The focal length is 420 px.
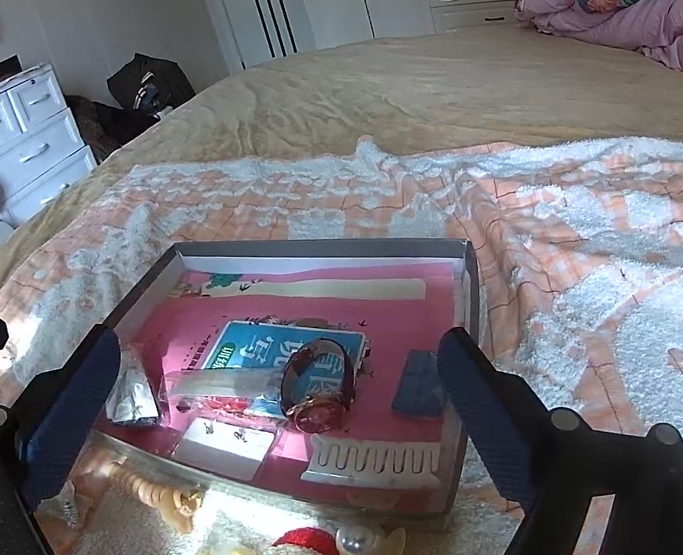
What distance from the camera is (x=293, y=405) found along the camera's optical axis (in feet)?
0.874

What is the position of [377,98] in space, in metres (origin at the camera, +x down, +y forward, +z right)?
(-0.385, 0.846, 0.087)

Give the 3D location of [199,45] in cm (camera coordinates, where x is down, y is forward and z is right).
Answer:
(-183.1, 280.0, -109.8)

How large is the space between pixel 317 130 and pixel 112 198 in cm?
40.3

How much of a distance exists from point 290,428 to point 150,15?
296.2 centimetres

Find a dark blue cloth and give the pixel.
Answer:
(418, 383)

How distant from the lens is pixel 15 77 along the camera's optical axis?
43.59 inches

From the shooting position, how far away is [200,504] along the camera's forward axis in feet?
0.759

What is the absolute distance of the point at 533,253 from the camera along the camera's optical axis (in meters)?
0.338

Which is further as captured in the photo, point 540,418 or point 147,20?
point 147,20

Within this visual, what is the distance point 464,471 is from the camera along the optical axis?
0.227m

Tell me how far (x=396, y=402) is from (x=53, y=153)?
172.8cm

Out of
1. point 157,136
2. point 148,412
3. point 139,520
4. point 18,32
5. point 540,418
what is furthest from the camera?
point 18,32

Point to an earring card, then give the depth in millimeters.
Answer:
[225,440], 262 millimeters

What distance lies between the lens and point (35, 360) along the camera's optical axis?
13.91 inches

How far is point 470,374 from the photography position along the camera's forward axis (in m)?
0.099

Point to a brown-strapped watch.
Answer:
(317,386)

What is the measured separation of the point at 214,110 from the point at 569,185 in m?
0.960

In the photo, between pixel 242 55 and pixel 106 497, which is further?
pixel 242 55

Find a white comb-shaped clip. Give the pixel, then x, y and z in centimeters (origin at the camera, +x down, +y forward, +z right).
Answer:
[374, 460], at (9.8, 20.7, 2.0)

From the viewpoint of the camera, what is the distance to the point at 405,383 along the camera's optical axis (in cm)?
26.0
